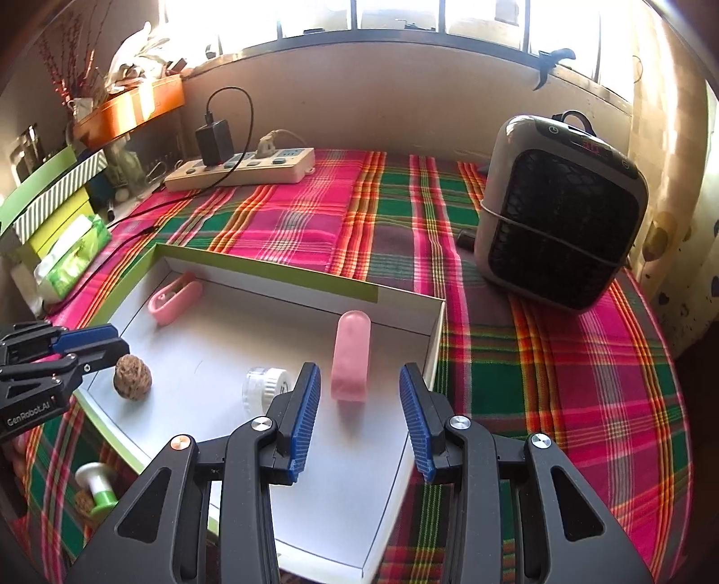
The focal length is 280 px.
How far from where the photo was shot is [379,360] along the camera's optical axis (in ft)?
0.529

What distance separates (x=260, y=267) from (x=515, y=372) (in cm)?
18.0

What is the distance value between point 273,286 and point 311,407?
0.346 ft

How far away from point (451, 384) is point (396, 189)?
0.794ft

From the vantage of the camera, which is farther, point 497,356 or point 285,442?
point 497,356

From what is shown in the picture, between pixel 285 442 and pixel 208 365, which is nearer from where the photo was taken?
pixel 285 442

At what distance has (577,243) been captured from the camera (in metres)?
0.133

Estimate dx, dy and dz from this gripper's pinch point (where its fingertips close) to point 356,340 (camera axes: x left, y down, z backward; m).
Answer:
(0.001, -0.016, -0.013)

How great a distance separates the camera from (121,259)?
0.810 feet

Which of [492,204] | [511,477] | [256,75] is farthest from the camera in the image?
[256,75]

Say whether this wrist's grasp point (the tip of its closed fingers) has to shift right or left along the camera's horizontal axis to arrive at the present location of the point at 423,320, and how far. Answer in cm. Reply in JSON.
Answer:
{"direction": "right", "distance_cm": 3.9}

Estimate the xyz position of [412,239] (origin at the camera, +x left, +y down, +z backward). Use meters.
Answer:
(-0.049, -0.055, -0.238)

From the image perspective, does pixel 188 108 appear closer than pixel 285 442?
No

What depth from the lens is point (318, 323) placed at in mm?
179

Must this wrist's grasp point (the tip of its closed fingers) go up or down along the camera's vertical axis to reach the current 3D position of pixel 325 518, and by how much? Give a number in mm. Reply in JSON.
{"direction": "down", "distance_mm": 69}

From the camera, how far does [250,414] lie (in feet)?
0.429

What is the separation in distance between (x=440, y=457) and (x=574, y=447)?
0.420ft

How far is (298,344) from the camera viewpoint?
0.169 m

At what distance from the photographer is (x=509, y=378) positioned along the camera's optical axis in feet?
0.493

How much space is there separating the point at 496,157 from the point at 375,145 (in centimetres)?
33.0

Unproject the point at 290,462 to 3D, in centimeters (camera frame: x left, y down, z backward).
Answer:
(1.9, 4.7, -7.0)

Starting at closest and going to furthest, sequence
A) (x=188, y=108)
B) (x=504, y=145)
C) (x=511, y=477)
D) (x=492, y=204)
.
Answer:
(x=511, y=477) < (x=504, y=145) < (x=492, y=204) < (x=188, y=108)

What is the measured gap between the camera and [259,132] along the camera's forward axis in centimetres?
43.9

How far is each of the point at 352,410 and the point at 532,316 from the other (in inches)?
5.81

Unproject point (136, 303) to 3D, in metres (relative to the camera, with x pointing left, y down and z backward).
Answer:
(0.196, 0.002, -0.190)

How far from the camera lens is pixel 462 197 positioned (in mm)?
301

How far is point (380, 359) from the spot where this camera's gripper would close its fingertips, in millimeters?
35
